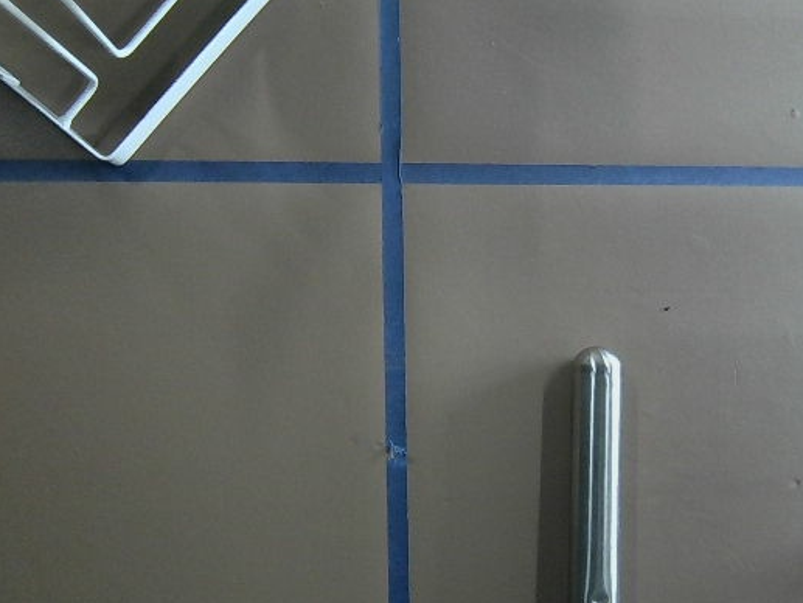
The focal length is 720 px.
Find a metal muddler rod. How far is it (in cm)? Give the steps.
Position in the image: (598, 369)
Edge pixels: (573, 515), (618, 516)
Apparent size = sqrt((618 - 573)^2 + (516 - 515)^2) = 45 px
True size ≈ 2.2 cm
Distance from the camera = focal length * true size / apparent size = 720 * 2.2 / 45 = 35.2 cm
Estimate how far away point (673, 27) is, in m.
0.36
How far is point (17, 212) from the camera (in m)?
0.32
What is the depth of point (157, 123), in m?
0.33
